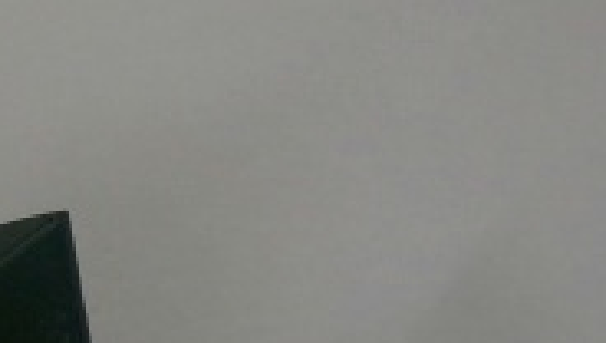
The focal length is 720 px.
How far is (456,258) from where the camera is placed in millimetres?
173

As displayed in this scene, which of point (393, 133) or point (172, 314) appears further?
point (393, 133)

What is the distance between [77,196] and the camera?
0.183 meters

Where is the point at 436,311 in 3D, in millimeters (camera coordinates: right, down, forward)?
(31, 33, 163)

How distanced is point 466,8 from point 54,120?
0.126 metres

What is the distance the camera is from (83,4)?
8.99 inches

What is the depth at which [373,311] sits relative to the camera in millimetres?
164

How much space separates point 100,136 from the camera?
0.641 ft

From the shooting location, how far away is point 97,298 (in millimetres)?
165

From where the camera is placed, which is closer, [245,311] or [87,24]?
[245,311]

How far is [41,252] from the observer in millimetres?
86

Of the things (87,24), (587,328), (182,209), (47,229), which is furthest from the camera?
(87,24)

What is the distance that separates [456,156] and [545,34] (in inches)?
2.39

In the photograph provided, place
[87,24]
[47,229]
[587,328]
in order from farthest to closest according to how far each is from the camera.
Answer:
[87,24]
[587,328]
[47,229]

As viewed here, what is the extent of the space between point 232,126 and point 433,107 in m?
0.056

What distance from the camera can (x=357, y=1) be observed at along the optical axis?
0.232 m

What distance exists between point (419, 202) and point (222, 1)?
3.69 inches

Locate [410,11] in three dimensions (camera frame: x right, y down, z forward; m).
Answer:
(0.034, -0.050, 0.229)

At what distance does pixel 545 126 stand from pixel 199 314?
0.109 meters

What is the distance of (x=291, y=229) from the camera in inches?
7.00

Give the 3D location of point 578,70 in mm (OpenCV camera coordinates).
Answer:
(84, -31, 214)

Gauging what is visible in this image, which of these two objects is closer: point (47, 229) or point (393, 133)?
point (47, 229)

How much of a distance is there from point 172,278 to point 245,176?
3.4 centimetres
